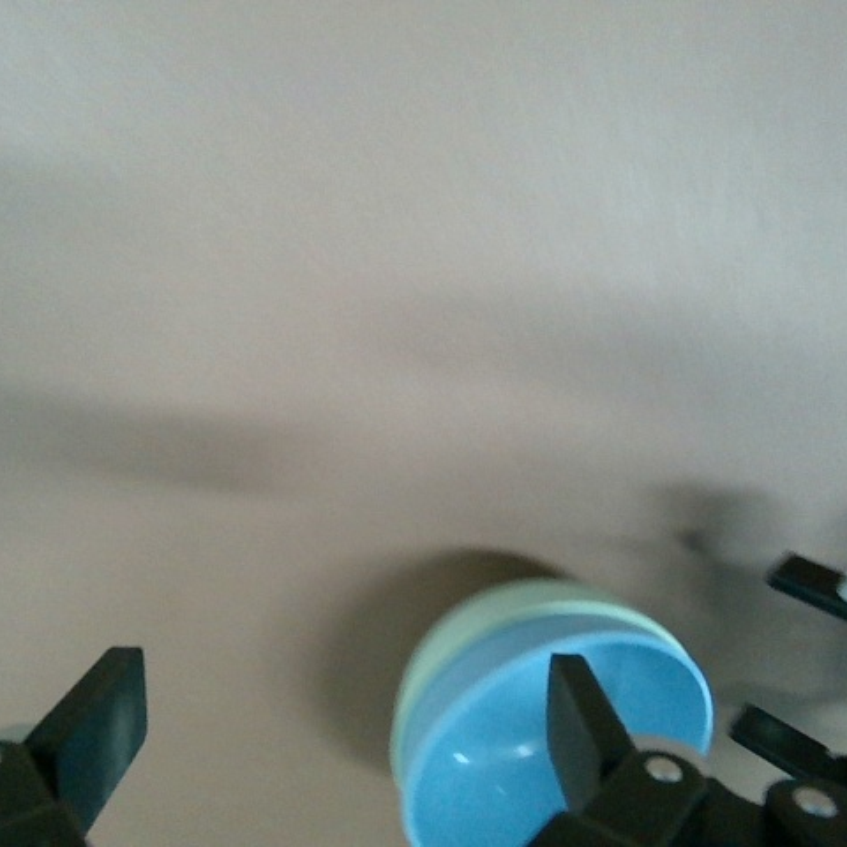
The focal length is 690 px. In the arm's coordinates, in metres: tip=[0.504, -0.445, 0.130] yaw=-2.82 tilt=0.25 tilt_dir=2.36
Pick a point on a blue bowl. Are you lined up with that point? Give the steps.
Blue bowl: at (477, 780)
Spot straight below the gripper: (328, 482)
Gap right in the picture: about 0.057 m
Gap up in the picture: about -0.127 m
Picture right, in the arm's axes = (cos(yaw), sin(yaw)) = (cos(-2.82), sin(-2.82)) = (-0.949, -0.316)
Picture up, in the arm's axes = (-sin(yaw), cos(yaw)) = (0.316, -0.949)
Move = gap right * picture right + gap up * picture up = 0.057 * (-0.949, -0.316) + (-0.127) * (0.316, -0.949) = (-0.094, 0.103) m
Goal = tip + move = (0.504, -0.445) + (-0.094, 0.103) = (0.410, -0.342) m
Length of the move = sqrt((-0.094)^2 + 0.103^2) = 0.139 m
Lined up (within 0.02 m)? 0.139 >= 0.02, so no
